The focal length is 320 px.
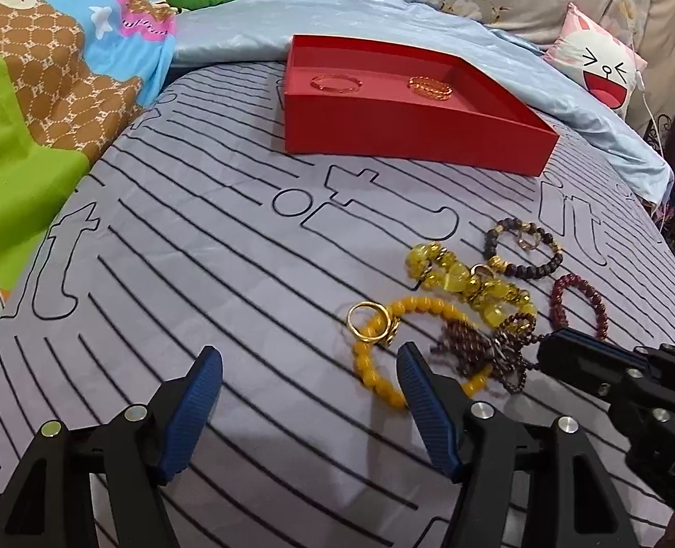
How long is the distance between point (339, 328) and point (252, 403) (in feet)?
0.172

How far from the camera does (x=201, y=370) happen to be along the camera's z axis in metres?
0.094

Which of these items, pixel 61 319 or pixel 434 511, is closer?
pixel 434 511

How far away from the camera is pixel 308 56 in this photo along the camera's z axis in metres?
0.349

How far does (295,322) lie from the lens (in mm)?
146

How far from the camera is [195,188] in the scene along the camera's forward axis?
0.633ft

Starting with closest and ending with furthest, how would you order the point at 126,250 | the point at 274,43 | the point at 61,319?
the point at 61,319 → the point at 126,250 → the point at 274,43

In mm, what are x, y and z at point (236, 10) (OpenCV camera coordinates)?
(-224, -628, 537)

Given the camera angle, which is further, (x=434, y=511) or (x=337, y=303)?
(x=337, y=303)

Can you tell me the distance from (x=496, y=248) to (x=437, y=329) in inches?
3.18

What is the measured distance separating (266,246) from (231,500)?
0.127 metres

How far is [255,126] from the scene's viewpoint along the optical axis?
0.251 m

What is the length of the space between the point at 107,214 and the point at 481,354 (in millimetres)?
237

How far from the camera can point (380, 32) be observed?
444 millimetres

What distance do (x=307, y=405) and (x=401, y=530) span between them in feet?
0.224

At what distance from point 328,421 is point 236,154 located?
19.6 centimetres

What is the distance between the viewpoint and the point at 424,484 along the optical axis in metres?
0.107

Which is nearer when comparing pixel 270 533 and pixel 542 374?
pixel 270 533

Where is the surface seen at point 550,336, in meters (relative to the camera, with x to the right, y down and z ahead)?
(0.094, 0.028, 0.115)

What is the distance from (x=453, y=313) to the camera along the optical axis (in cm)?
15.5

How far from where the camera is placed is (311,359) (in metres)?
0.137

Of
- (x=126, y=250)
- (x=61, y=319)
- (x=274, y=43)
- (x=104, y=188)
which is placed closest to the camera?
(x=61, y=319)

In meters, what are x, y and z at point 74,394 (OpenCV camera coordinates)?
(-0.120, 0.059, 0.103)
